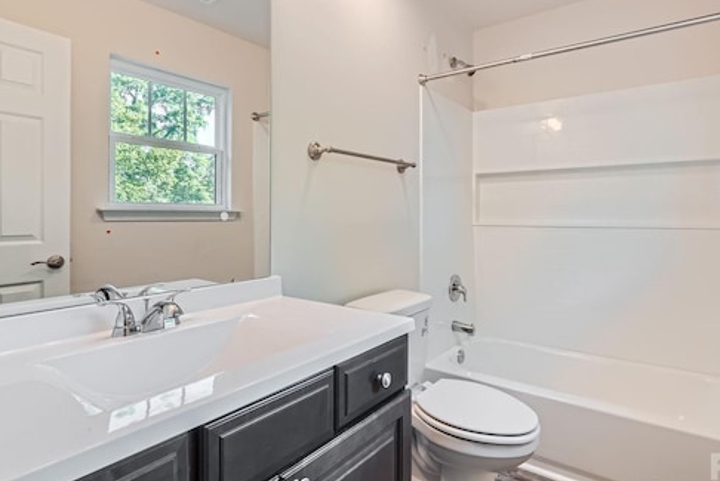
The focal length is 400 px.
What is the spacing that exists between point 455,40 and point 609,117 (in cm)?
103

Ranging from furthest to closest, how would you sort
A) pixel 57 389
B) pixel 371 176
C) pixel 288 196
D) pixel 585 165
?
1. pixel 585 165
2. pixel 371 176
3. pixel 288 196
4. pixel 57 389

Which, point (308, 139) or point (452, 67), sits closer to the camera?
point (308, 139)

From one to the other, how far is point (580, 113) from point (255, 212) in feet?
6.50

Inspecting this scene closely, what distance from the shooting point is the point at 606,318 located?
2.26 m

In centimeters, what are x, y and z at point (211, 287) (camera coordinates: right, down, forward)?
(-42, 13, 122)

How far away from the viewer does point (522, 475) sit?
183 centimetres

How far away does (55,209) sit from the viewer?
970 mm

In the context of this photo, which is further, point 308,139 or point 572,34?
point 572,34

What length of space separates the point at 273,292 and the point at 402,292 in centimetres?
70

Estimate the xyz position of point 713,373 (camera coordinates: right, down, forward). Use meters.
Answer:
(1.81, 0.68, 1.97)

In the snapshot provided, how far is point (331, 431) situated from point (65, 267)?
2.35 feet

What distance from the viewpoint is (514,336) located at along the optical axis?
8.43 feet

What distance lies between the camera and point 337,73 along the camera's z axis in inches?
64.4

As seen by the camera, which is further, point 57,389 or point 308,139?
point 308,139

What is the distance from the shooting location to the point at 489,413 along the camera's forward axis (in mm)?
1448

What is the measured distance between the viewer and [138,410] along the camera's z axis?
0.59m

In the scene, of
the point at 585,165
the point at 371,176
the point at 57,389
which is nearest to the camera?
the point at 57,389

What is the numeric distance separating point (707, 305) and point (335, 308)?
204 cm

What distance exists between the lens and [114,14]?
1039 mm

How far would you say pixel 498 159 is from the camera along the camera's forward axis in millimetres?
2575

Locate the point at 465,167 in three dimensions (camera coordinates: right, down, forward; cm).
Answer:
(71, -48, 260)

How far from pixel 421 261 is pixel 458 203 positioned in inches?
23.0
